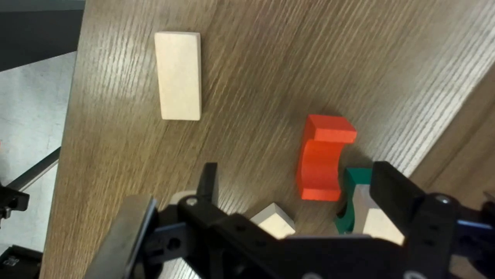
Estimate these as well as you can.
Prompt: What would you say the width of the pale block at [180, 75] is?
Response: approx. 1.2 in

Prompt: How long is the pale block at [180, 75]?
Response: approx. 2.4 in

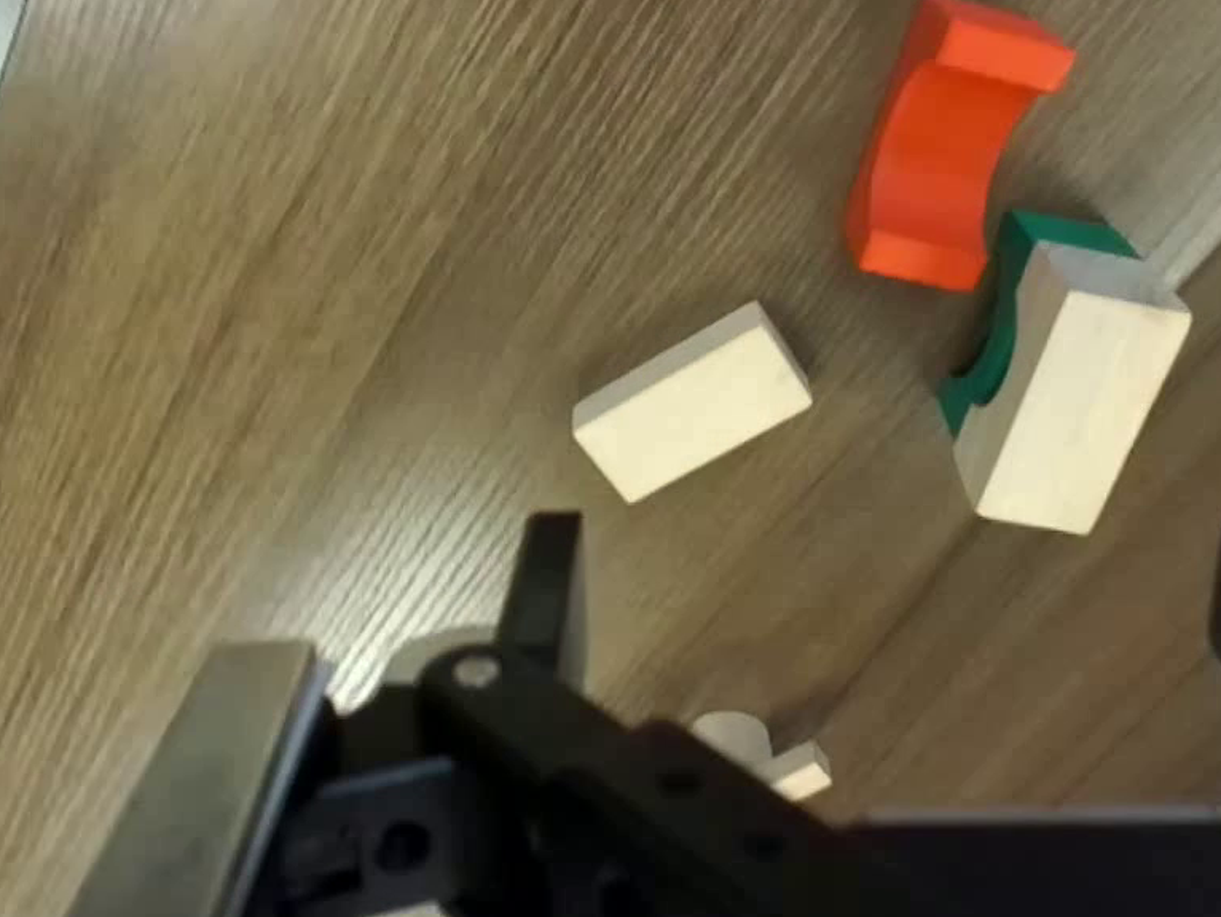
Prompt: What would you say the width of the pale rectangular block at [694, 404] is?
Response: approx. 1.3 in

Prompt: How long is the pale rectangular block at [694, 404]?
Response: approx. 2.4 in

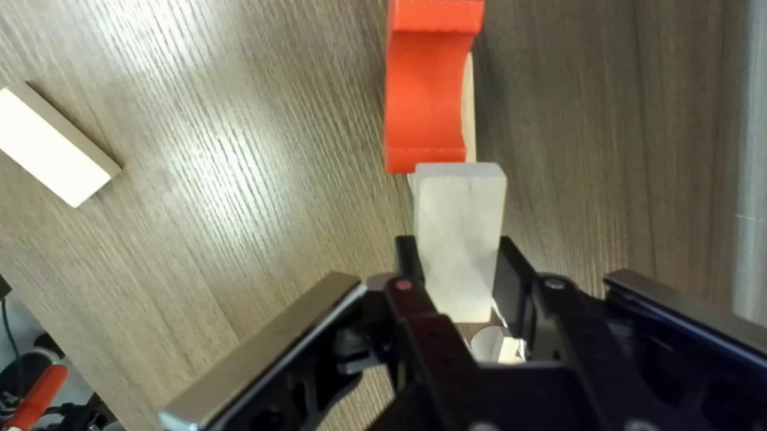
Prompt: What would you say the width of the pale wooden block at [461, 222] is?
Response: approx. 1.1 in

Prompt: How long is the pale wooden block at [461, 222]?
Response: approx. 2.4 in

